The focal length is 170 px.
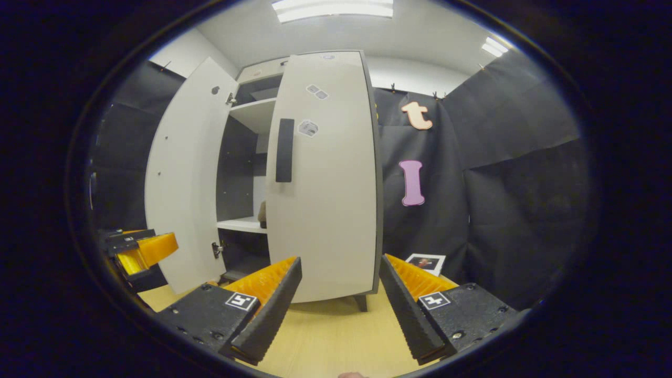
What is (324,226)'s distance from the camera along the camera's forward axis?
1.189 ft

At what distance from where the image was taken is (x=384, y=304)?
1.382 feet

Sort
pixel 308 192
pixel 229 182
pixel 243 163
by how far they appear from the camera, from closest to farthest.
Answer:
pixel 308 192 < pixel 229 182 < pixel 243 163

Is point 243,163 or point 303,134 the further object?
point 243,163

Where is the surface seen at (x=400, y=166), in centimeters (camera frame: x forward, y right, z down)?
(93.5, 37.6, -17.8)

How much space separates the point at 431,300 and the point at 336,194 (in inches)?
12.58

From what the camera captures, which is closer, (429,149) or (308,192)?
(308,192)

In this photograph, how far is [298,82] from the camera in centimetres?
37.8

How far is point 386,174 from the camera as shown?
0.935 m

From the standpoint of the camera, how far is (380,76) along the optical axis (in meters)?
1.068

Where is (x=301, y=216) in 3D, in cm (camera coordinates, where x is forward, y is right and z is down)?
(35.6, -7.6, 5.7)

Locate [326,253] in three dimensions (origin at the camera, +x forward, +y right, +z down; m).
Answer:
(0.358, -0.024, 0.156)

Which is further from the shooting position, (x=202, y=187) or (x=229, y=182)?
(x=229, y=182)

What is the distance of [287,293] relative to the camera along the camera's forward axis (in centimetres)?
9.9

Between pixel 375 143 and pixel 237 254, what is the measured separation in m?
0.636

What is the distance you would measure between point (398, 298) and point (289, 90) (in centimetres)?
52.2

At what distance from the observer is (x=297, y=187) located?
358 millimetres

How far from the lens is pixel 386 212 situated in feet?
3.029

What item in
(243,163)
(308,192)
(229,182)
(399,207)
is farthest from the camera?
(399,207)

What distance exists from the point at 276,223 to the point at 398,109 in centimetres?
115.5

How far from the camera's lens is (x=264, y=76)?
1.458 ft

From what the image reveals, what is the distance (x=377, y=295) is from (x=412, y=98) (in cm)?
142.8

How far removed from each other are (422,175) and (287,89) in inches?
34.86
